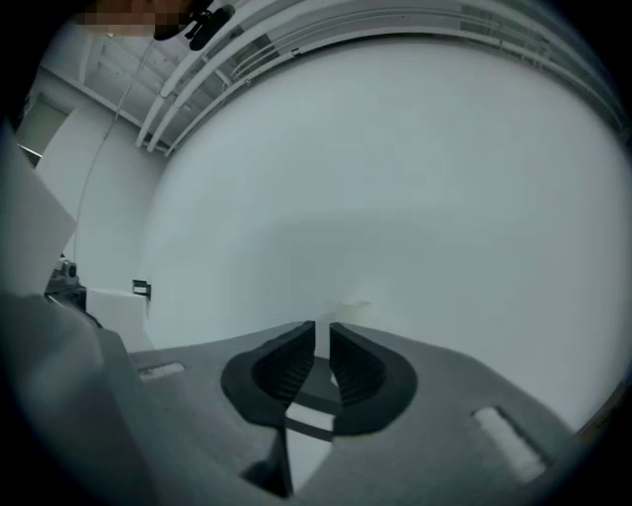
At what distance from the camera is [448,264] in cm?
16.6

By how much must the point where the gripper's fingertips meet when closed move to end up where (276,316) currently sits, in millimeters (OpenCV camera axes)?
(-64, 65, 139)

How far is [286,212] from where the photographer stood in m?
0.286

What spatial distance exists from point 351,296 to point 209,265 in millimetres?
369

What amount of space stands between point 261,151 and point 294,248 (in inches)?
13.26

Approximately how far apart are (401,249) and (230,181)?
49.2 cm

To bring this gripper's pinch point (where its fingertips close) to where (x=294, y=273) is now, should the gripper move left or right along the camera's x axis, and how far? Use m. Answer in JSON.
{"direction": "left", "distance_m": 0.032}

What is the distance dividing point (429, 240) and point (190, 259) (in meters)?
0.621

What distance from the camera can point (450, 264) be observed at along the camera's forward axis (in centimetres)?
16.5

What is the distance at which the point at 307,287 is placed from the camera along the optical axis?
237 mm

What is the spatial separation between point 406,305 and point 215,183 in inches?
25.05

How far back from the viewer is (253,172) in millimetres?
366

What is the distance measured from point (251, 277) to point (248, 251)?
5.7 cm

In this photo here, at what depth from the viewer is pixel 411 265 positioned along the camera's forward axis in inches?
7.33

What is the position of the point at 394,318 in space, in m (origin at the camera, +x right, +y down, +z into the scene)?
(0.104, 0.093, 0.179)

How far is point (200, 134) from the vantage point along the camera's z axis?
0.828 meters

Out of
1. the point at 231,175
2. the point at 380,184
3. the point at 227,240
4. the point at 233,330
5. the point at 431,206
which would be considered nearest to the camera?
the point at 431,206

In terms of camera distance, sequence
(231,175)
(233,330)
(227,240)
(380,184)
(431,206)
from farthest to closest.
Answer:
(231,175)
(227,240)
(233,330)
(380,184)
(431,206)

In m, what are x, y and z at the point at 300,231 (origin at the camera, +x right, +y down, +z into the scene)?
(-0.030, -0.033, 0.264)

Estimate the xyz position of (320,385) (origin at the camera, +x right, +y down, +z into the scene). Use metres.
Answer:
(0.005, 0.215, 0.188)

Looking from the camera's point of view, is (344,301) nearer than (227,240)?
Yes

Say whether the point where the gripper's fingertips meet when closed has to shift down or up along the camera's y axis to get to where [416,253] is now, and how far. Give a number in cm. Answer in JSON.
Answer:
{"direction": "up", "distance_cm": 4.8}

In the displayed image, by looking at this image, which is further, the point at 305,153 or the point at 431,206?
the point at 305,153

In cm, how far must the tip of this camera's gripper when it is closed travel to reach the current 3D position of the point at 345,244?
14.5

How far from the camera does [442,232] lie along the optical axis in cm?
17.7

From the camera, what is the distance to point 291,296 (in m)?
0.243
